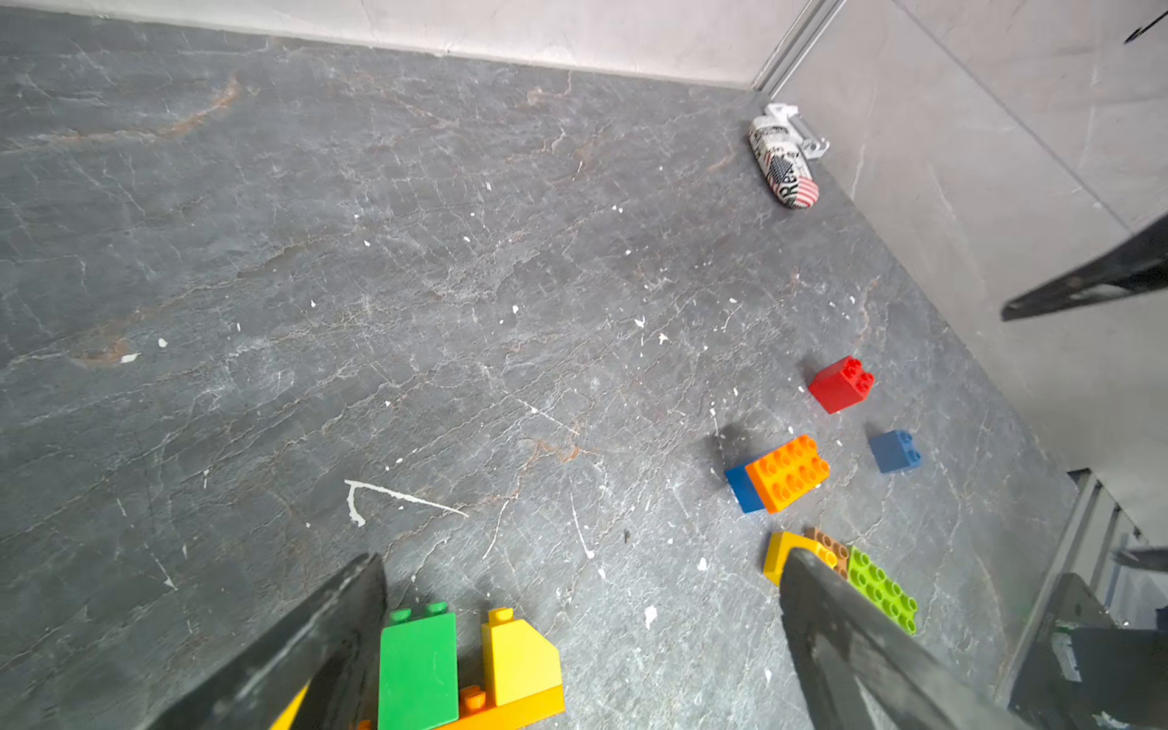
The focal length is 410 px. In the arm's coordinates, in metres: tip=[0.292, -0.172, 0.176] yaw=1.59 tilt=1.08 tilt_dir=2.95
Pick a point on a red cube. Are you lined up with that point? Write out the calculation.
Red cube: pixel (841, 382)
Where the gripper would land, going straight down: (475, 609)
Error right in the image ≈ 0.305 m
Error up in the image ≈ 0.169 m
Image right, in the arm's axes = (cos(yaw), sin(yaw)) = (cos(1.59), sin(1.59)) = (-0.019, 1.000)
Image up, in the arm's axes = (-sin(yaw), cos(yaw)) = (-1.000, -0.019)
Move = error right × image right + error up × image up = 0.305 × (-0.019, 1.000) + 0.169 × (-1.000, -0.019) = (-0.175, 0.302) m
Goal = tip + move = (0.292, -0.172) + (-0.175, 0.302) = (0.117, 0.130) m
Length of the move = √((-0.175)² + 0.302²) = 0.349 m
Lined up (within 0.02 m)? 0.349 ≥ 0.02, so no
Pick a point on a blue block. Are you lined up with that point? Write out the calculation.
Blue block: pixel (738, 491)
Where the gripper would land, going straight down: (475, 609)
Error right in the image ≈ 0.186 m
Error up in the image ≈ 0.073 m
Image right, in the arm's axes = (cos(yaw), sin(yaw)) = (cos(1.59), sin(1.59)) = (-0.019, 1.000)
Image up, in the arm's axes = (-sin(yaw), cos(yaw)) = (-1.000, -0.019)
Move = error right × image right + error up × image up = 0.186 × (-0.019, 1.000) + 0.073 × (-1.000, -0.019) = (-0.077, 0.185) m
Goal = tip + move = (0.292, -0.172) + (-0.077, 0.185) = (0.215, 0.013) m
Length of the move = √((-0.077)² + 0.185²) = 0.200 m
Lined up (within 0.02 m)? 0.200 ≥ 0.02, so no
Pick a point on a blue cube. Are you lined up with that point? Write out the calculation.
Blue cube: pixel (895, 452)
Where the gripper would land, going straight down: (475, 609)
Error right in the image ≈ 0.365 m
Error up in the image ≈ 0.119 m
Image right, in the arm's axes = (cos(yaw), sin(yaw)) = (cos(1.59), sin(1.59)) = (-0.019, 1.000)
Image up, in the arm's axes = (-sin(yaw), cos(yaw)) = (-1.000, -0.019)
Move = error right × image right + error up × image up = 0.365 × (-0.019, 1.000) + 0.119 × (-1.000, -0.019) = (-0.126, 0.363) m
Goal = tip + move = (0.292, -0.172) + (-0.126, 0.363) = (0.166, 0.191) m
Length of the move = √((-0.126)² + 0.363²) = 0.384 m
Lined up (within 0.02 m)? 0.384 ≥ 0.02, so no
